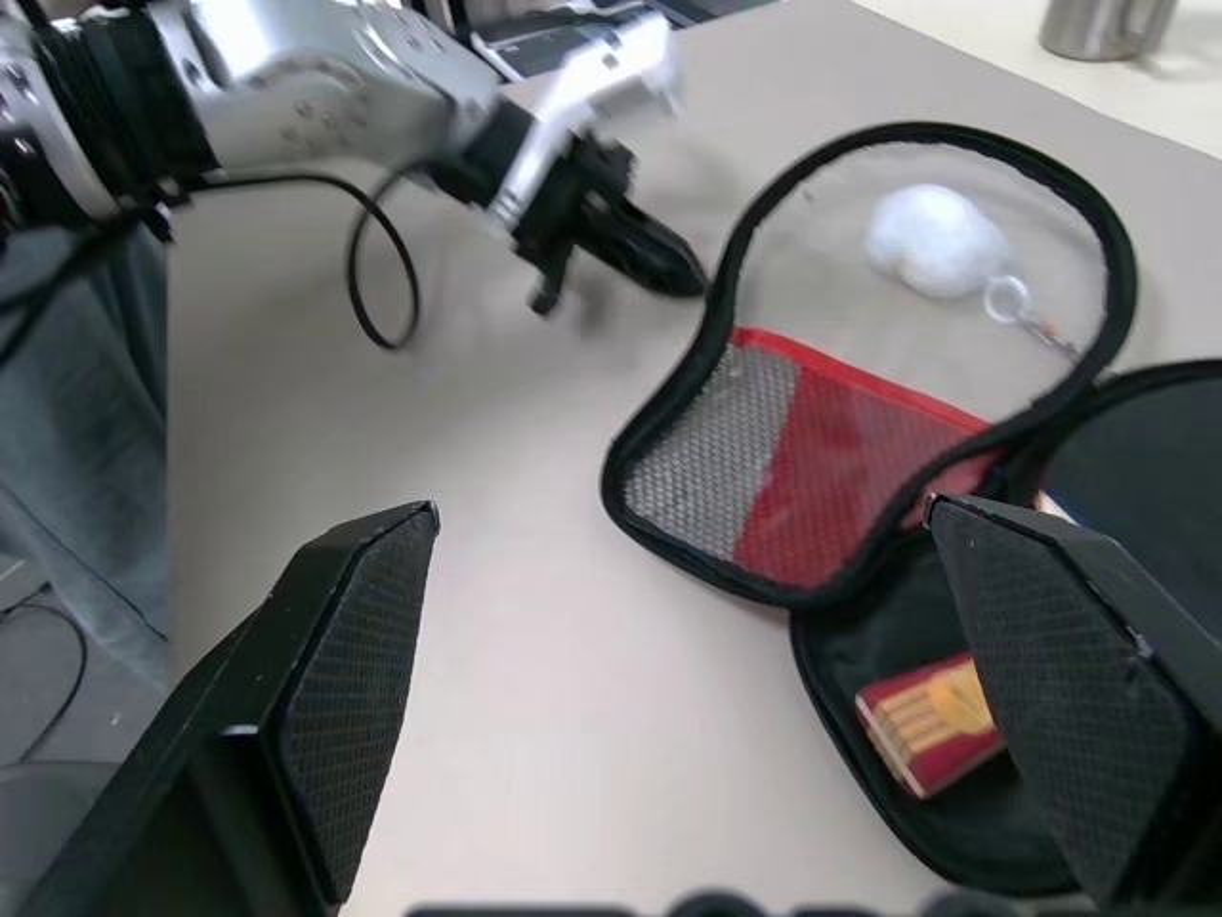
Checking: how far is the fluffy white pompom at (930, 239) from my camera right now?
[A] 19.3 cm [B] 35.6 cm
[B]
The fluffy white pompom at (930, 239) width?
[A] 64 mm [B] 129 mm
[A]
